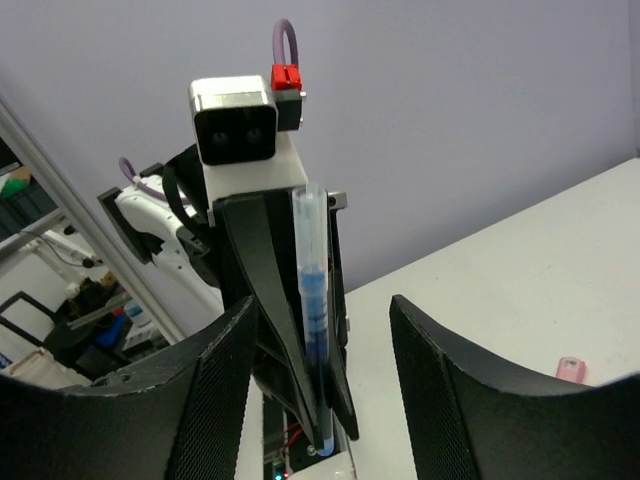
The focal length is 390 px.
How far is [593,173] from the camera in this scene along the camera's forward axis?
829mm

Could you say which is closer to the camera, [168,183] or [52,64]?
[168,183]

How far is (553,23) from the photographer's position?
2.258ft

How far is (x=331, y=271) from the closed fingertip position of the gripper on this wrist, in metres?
0.05

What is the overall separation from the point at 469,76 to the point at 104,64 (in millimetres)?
614

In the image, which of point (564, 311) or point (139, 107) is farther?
point (139, 107)

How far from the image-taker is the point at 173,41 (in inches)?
24.05

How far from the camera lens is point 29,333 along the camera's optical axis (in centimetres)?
185.5

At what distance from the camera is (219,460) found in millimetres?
96

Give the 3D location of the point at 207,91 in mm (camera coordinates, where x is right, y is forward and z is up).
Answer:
(-58, 187, 74)

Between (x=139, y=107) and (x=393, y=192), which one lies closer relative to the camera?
(x=139, y=107)

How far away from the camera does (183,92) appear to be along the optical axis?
64.4 cm

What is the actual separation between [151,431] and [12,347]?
2494 mm

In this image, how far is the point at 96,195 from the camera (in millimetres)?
687

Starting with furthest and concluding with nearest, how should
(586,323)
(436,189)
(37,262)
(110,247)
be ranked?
(37,262) > (436,189) > (110,247) > (586,323)

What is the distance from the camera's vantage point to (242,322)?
0.12 m

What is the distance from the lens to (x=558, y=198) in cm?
77.0

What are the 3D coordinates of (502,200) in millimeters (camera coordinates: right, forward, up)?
(366, 822, 96)

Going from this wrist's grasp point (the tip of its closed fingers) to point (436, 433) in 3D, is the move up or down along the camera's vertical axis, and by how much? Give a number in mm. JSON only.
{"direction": "down", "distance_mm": 25}

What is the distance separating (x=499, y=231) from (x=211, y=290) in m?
0.55

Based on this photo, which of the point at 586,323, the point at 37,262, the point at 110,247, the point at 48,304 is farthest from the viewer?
the point at 37,262

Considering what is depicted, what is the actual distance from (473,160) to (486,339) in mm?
375

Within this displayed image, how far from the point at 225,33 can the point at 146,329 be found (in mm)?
872

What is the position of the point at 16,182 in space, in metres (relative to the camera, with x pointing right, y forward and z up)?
(-2.135, 2.661, 0.436)

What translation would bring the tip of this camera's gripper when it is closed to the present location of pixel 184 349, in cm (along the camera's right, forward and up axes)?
(-3.2, -5.7, -0.6)

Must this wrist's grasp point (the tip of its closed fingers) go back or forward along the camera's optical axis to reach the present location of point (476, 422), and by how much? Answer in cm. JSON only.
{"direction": "back", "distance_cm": 8.5}

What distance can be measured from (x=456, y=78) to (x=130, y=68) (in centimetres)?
55.2
